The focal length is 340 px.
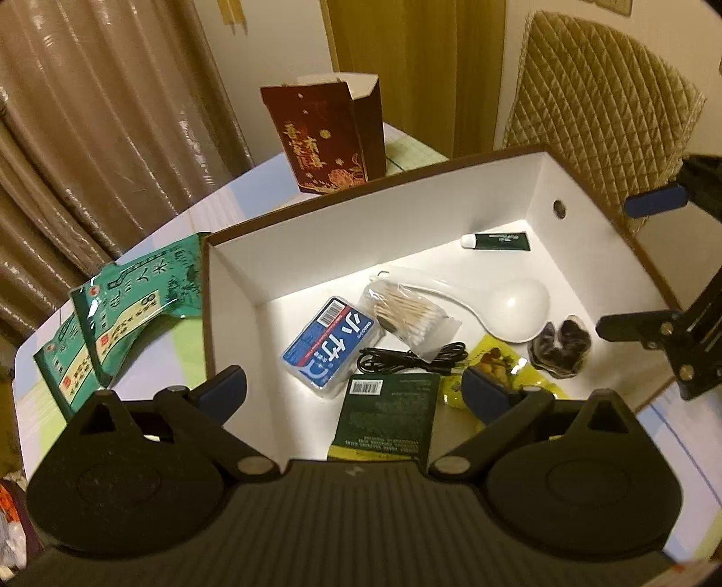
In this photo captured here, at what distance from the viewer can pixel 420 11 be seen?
0.432 meters

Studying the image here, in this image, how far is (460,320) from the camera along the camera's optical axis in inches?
12.49

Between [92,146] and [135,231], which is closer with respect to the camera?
[92,146]

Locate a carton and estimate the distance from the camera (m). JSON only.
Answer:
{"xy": [325, 136], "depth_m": 0.346}

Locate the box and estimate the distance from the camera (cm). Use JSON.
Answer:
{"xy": [235, 271], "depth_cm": 30.5}

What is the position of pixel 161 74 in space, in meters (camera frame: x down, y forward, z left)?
(-0.669, 0.756, 0.609)

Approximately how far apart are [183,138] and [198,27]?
0.419 meters

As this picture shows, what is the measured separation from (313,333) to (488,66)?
2.451 ft

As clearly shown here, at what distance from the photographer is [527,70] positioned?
1.868 feet

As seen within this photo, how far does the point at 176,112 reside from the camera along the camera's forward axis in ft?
2.974

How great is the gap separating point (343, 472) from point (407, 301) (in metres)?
0.263

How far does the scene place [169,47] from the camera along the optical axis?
70.3 cm

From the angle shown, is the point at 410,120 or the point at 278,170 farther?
the point at 410,120

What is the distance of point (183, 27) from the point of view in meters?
0.684

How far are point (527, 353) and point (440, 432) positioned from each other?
0.110m

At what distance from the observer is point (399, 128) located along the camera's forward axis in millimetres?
627

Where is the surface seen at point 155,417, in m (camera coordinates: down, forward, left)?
(0.036, 0.077, 0.057)

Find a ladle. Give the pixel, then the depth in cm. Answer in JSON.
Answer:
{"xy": [510, 312], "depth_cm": 30.4}

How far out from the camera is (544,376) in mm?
268
